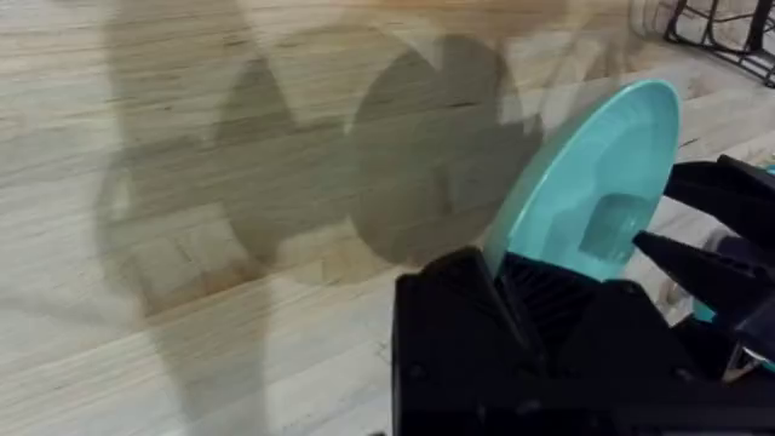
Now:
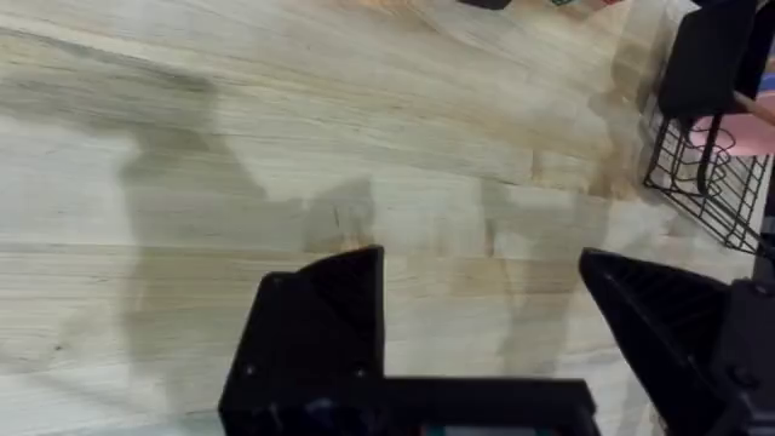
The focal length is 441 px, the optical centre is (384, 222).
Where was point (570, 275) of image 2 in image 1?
hidden
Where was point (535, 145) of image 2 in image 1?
[500, 32]
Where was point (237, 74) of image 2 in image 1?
out of view
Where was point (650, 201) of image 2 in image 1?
[673, 60]
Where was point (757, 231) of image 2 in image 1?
out of view
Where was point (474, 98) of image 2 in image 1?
out of view
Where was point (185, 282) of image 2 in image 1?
out of view
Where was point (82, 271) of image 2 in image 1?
out of view
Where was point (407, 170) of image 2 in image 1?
[288, 141]
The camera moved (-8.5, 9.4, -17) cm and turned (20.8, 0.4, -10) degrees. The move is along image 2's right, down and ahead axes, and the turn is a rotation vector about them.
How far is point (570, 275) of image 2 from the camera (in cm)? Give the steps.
Same point in image 1: hidden, so can't triangulate
Depth ≈ 60.4 cm
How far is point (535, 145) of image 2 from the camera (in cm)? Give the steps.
Same point in image 1: (500, 32)
Lens distortion: small
Without the rotation = (500, 32) rotated by (-20.8, -0.4, 10) degrees = (504, 223)
Parallax in y = 223 - 145 = 78 px
Pixels from centre = 223 - 222 = 1 px
Depth = (focal length · move down - pixels from centre · move ahead) / parallax = (441 · 9.4 - 1 · (-17)) / 78 = (4145.4 - (-17)) / 78 = 4162.4 / 78 = 53.4 cm
